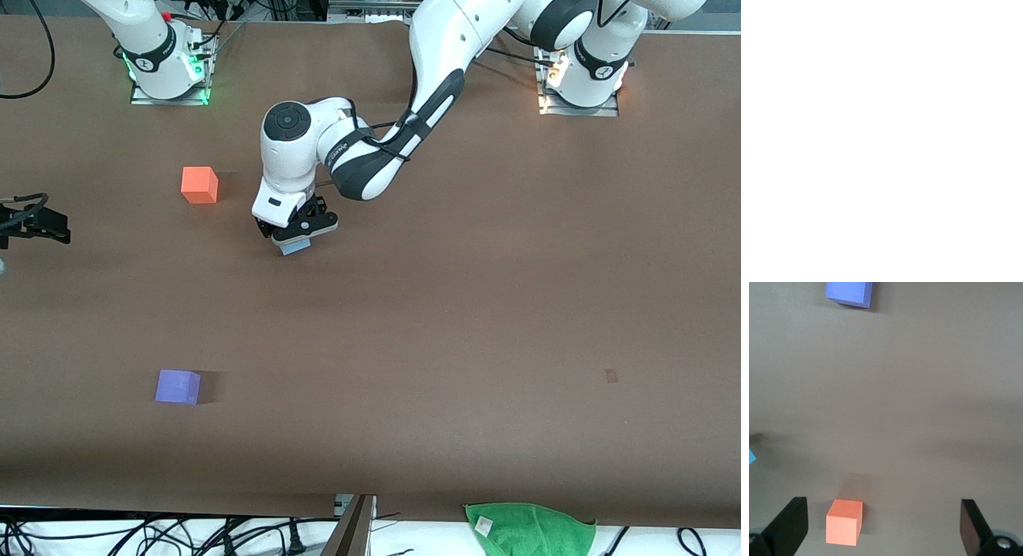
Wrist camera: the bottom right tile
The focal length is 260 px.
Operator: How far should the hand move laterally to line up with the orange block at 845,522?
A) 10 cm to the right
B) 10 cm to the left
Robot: B
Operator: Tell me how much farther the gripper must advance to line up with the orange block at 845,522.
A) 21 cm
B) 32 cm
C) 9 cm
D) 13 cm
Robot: B
